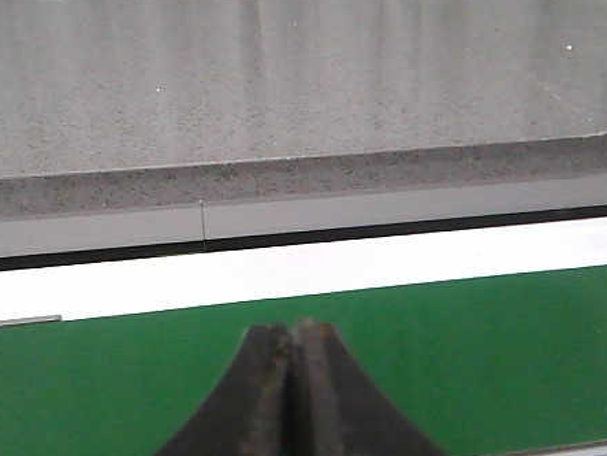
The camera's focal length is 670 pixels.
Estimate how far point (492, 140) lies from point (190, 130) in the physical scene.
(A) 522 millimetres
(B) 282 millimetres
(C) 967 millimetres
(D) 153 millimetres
B
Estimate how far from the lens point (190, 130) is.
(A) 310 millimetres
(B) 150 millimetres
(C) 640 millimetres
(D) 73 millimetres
C
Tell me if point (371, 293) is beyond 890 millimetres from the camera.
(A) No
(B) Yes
A
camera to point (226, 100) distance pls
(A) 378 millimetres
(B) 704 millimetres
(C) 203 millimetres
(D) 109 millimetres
B
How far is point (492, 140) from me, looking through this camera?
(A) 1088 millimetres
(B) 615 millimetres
B
